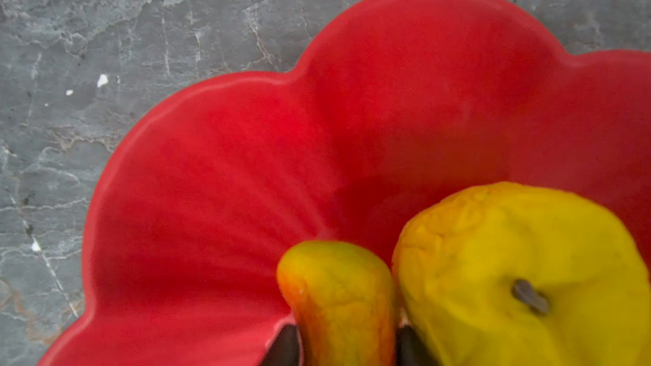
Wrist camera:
If the fruit bowl at (x=435, y=97) swapped spots with whatever lies at the centre of the frame, would the fruit bowl at (x=435, y=97) head right or left?
Answer:
left
Sorting detections by x ascending, would the fruit bowl at (x=435, y=97) come before or after an object sitting exactly at the image centre?
Answer:
after
